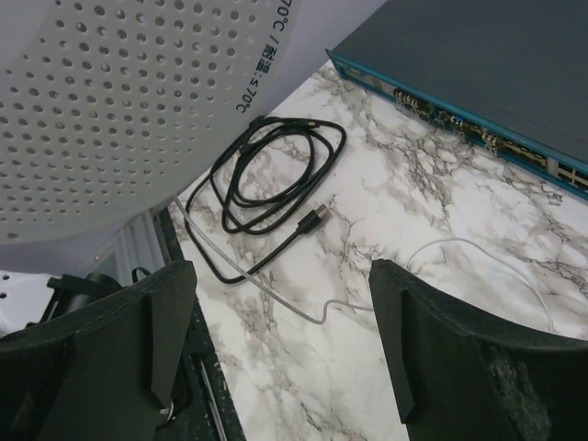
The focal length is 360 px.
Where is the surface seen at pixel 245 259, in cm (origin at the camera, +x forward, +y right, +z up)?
(46.3, -6.5, -4.7)

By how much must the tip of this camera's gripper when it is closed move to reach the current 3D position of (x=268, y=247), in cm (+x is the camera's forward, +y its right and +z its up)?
(30.3, -2.9, -1.2)

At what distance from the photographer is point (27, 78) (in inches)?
3.54

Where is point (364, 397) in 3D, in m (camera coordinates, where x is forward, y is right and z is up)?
(0.304, 0.058, -0.148)

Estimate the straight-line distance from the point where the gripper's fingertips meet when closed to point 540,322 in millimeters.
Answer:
230

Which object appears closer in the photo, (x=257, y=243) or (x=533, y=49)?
(x=533, y=49)

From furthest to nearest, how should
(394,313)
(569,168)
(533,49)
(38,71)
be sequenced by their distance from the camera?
(533,49)
(569,168)
(394,313)
(38,71)

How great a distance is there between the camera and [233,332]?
0.41 meters

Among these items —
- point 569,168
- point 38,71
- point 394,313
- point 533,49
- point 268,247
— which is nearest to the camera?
point 38,71

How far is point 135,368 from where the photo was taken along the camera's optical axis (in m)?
0.10

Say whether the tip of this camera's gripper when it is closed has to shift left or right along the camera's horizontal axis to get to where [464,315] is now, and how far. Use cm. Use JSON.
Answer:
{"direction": "right", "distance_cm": 4.6}

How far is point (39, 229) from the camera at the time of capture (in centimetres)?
12.0

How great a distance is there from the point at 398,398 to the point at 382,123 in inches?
15.71

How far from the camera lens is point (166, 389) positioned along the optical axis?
0.380 ft

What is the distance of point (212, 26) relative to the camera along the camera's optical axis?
0.09 m

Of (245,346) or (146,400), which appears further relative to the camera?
(245,346)

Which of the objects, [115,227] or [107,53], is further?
[115,227]

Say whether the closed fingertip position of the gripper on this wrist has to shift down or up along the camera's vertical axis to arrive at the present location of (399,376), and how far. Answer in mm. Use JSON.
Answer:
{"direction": "down", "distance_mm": 29}

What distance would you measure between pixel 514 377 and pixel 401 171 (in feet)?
1.23

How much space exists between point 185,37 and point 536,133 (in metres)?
0.31

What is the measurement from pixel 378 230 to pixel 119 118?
31.4 centimetres

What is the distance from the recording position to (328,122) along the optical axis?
1.674ft

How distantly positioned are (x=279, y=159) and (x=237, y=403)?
0.33m

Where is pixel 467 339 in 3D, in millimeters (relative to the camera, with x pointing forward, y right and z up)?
(68, 33, -22)

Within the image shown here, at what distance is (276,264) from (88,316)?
0.35 meters

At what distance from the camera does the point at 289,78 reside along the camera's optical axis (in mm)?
635

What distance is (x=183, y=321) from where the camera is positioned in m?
0.13
